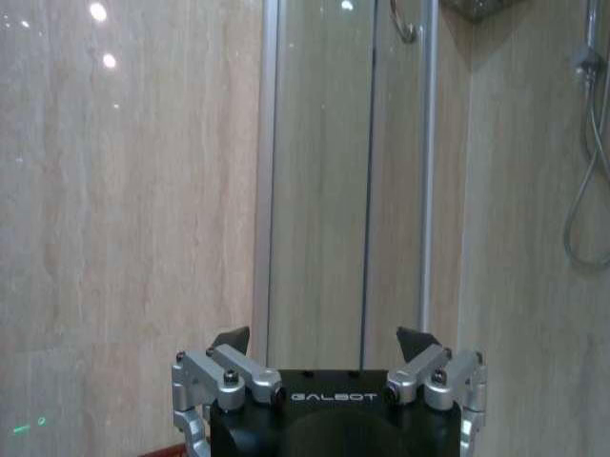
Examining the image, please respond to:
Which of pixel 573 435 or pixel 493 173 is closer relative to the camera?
pixel 573 435

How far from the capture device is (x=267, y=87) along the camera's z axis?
0.755 meters

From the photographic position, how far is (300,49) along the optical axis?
0.693 meters

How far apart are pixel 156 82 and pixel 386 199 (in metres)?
0.521

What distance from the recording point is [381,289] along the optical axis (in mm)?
458

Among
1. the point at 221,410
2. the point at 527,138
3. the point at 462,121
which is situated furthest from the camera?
the point at 462,121

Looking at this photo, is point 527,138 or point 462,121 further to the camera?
point 462,121

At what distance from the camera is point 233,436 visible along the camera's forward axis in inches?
4.74

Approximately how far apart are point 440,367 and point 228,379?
4.10 inches

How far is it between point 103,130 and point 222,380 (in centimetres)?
63.7

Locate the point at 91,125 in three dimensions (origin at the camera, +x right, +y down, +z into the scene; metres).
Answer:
(-0.426, -0.161, 0.604)

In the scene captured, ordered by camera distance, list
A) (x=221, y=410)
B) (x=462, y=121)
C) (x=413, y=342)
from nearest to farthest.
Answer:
1. (x=221, y=410)
2. (x=413, y=342)
3. (x=462, y=121)

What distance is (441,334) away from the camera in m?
1.158

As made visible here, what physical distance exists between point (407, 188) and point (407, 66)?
13.0 cm

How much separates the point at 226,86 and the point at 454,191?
87.2 centimetres

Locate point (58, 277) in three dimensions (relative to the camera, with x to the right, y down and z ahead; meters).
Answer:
(-0.480, 0.061, 0.589)

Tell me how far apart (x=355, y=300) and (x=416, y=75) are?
0.862 ft

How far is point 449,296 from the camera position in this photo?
3.872ft

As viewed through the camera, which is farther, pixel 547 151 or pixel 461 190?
pixel 461 190

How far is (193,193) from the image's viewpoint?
0.700 m

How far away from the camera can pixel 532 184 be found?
3.273ft

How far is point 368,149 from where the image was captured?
47.8 cm

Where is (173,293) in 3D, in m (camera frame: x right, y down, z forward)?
(-0.301, 0.098, 0.688)
